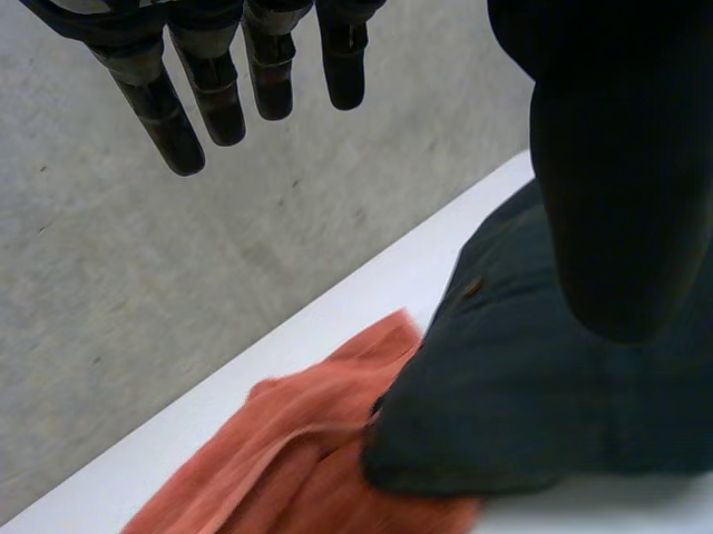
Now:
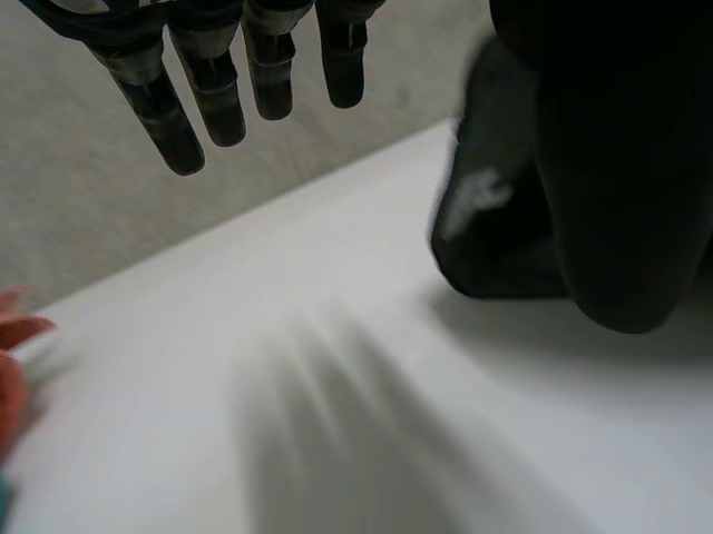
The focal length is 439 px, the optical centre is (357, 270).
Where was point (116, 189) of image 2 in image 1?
[33, 387]
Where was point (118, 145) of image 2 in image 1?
[33, 331]
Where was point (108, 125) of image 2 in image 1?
[18, 309]
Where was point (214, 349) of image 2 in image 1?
out of view
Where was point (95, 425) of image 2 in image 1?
out of view
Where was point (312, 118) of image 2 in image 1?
[269, 255]
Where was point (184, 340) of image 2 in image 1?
out of view
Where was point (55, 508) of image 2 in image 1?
out of view
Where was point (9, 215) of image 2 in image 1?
out of view
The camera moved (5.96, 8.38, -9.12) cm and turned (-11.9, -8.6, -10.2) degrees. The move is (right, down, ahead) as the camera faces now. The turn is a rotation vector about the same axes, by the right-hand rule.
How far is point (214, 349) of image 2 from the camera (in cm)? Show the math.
Match in image 1: out of view, so can't triangulate
Depth by eye ≈ 35.5 cm
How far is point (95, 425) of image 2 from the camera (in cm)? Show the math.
Match in image 1: out of view, so can't triangulate
Depth by eye ≈ 30.9 cm
